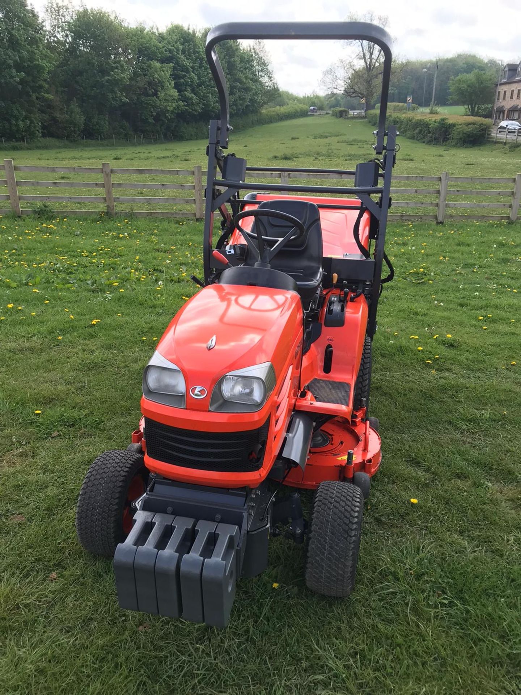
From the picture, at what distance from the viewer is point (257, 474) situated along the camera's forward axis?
2.28 meters

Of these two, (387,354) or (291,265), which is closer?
(291,265)

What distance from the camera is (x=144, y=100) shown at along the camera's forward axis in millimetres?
41281

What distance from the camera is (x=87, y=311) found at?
610 cm

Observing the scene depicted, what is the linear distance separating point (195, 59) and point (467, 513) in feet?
171

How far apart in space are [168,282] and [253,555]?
5279mm

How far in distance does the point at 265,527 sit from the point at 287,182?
1017cm

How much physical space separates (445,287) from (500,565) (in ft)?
16.5

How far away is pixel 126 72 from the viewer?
41.1 meters

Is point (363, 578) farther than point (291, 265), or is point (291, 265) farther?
point (291, 265)

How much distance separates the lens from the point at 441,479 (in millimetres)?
3518

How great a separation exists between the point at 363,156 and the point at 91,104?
25611mm

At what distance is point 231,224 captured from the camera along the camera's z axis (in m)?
4.01

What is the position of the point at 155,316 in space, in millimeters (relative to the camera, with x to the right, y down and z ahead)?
(-1188, -346, 6008)

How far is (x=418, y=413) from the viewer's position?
4.31m

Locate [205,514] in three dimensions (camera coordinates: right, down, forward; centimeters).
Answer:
(-24, 73, 230)

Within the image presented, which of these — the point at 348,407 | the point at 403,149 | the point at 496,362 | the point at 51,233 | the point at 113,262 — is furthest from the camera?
the point at 403,149

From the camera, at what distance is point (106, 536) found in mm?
2648

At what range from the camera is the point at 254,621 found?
2502 mm

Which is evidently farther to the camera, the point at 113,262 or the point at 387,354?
the point at 113,262

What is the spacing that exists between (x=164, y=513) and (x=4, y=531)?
1244 mm

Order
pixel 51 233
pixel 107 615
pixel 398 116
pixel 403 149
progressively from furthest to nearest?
pixel 398 116, pixel 403 149, pixel 51 233, pixel 107 615

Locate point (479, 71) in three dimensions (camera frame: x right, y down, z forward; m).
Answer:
(23.78, -29.94, 57.59)
